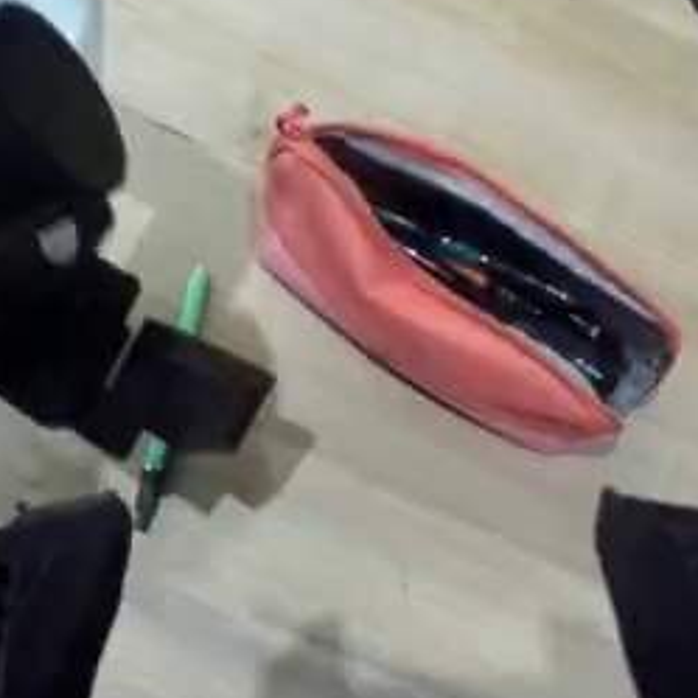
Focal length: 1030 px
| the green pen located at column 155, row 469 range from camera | 534 mm. |
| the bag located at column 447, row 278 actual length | 225 mm. |
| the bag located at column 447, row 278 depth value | 509 mm. |
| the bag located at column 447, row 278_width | 102 mm. |
